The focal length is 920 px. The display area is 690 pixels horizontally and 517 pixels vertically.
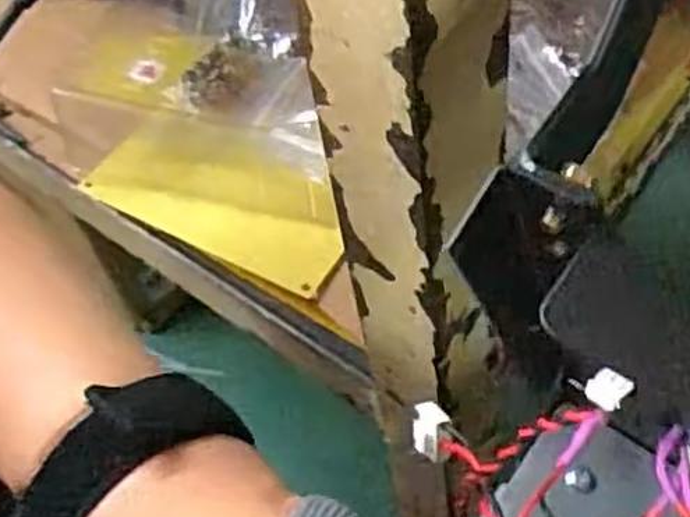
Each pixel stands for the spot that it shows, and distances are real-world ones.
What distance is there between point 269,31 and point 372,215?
26.6 centimetres

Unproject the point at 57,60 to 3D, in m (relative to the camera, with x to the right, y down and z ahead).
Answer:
(-0.167, -0.117, 0.543)

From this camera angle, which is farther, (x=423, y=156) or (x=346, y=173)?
(x=346, y=173)

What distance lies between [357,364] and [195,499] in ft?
0.66

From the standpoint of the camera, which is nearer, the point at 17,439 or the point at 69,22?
the point at 17,439

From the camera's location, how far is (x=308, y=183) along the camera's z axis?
1.521 feet

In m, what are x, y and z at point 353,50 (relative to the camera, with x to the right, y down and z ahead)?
(0.002, -0.051, 0.222)

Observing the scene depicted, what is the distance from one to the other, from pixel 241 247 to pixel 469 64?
24.7cm

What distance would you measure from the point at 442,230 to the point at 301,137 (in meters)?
0.15

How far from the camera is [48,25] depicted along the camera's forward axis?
0.56 metres

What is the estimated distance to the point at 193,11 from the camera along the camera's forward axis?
0.54 m

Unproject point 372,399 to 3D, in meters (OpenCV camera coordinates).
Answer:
(0.014, 0.065, 0.439)

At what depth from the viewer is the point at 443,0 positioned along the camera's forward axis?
20.0 cm

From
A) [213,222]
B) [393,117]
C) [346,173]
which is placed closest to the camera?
[393,117]

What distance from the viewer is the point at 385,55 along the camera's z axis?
0.699 ft

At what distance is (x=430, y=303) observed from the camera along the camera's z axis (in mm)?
302

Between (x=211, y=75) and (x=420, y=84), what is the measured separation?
313mm

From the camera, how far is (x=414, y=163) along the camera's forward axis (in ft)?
0.80

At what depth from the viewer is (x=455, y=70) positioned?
0.22m

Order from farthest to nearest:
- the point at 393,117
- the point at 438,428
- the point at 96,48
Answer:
1. the point at 96,48
2. the point at 438,428
3. the point at 393,117

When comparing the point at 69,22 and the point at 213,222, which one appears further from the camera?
the point at 69,22

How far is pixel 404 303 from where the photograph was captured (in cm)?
31.3

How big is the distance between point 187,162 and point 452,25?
0.29 metres
